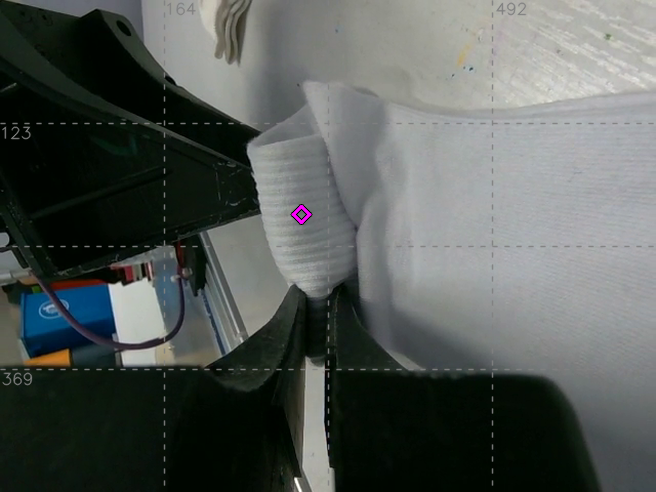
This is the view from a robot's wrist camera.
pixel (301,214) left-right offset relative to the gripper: 6 mm to the left
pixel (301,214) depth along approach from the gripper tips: 8 mm
